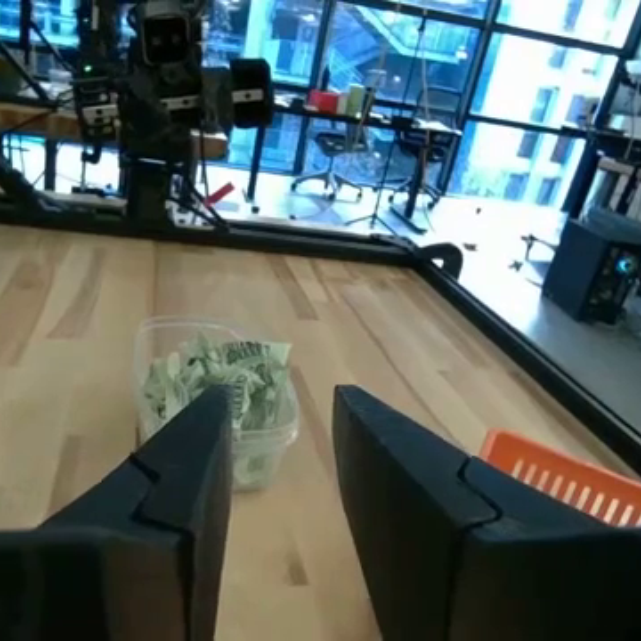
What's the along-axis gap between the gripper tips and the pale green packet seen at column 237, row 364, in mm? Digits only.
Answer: 247
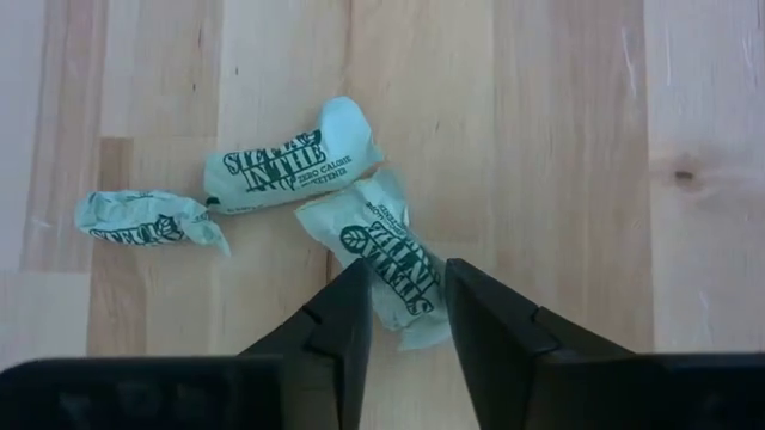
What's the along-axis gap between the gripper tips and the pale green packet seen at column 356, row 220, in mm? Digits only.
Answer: 7
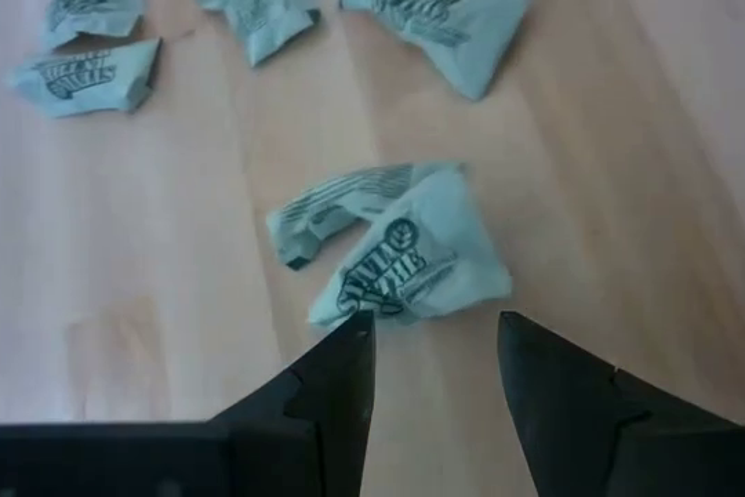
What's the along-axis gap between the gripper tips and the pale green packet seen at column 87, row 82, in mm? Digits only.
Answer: 77
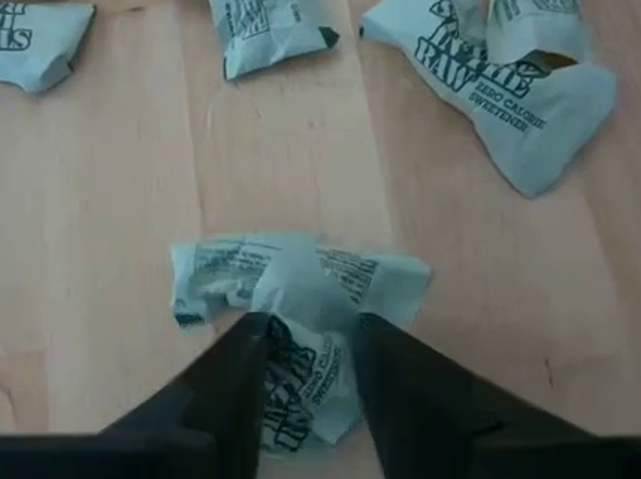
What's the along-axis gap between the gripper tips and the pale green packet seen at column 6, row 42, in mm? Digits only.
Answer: 42
